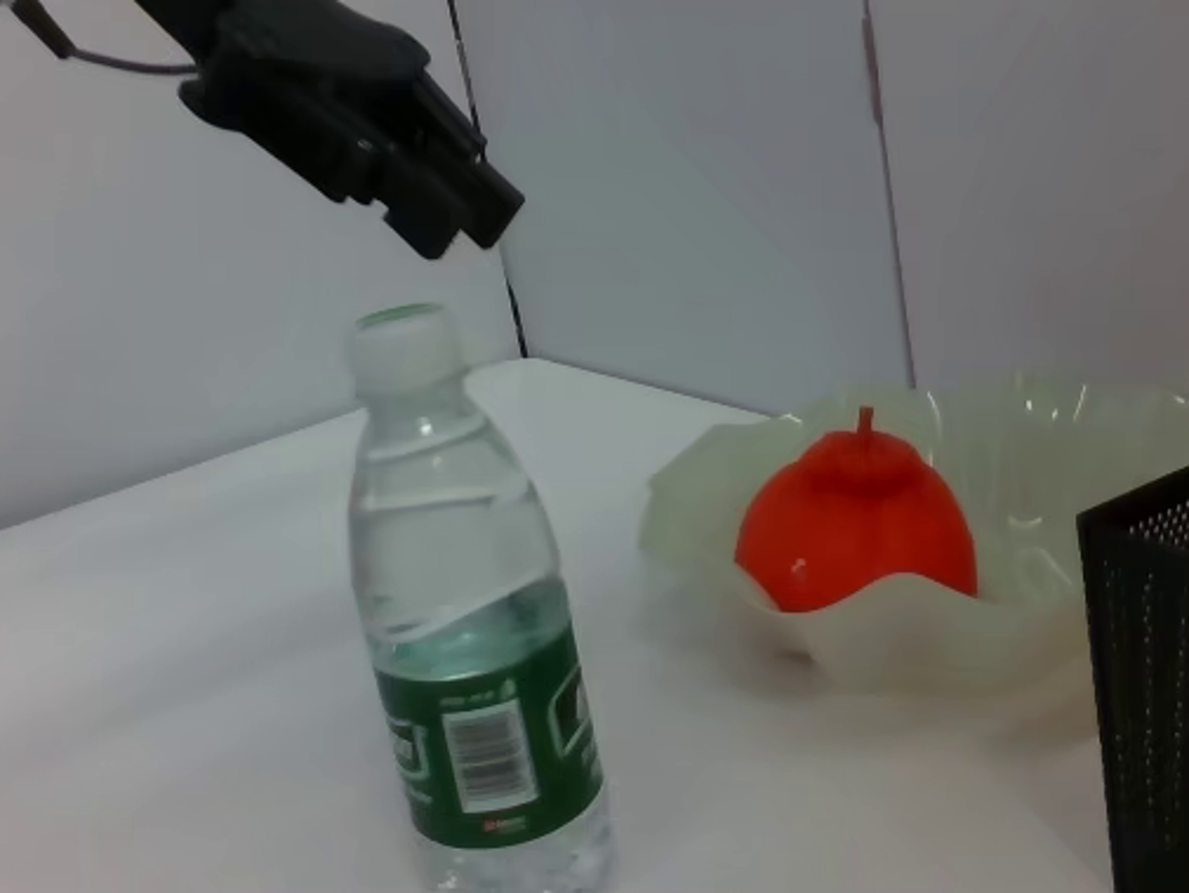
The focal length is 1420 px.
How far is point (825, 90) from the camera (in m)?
0.683
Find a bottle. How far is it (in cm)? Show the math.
Pixel: (474, 660)
Endpoints: (365, 635), (565, 593)
Size in the image = sqrt((565 - 365)**2 + (635 - 593)**2) = 204 px
Actual size ~ 5.7 cm
Depth = focal length * actual size / size in the image = 1420 * 5.7 / 204 = 39.7 cm
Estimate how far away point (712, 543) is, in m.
0.569
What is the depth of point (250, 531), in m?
0.802
